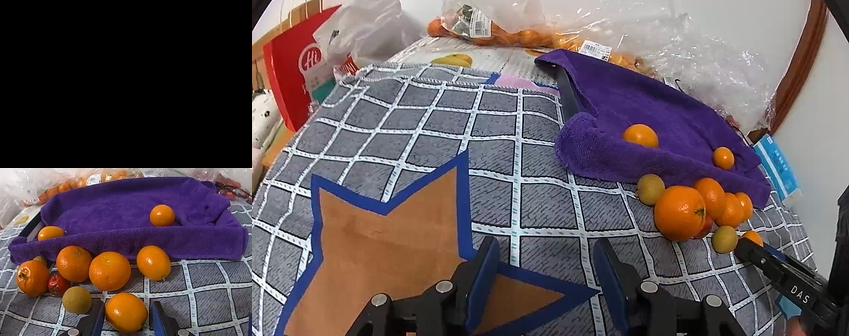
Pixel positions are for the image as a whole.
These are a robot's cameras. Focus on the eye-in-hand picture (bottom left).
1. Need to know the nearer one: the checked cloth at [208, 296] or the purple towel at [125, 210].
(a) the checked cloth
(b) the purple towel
(a)
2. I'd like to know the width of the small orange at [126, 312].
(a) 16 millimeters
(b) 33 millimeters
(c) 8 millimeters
(b)
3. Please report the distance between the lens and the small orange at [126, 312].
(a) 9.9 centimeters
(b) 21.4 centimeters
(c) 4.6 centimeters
(a)
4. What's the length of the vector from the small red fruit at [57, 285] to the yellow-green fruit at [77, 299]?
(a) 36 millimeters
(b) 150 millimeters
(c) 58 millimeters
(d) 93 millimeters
(a)
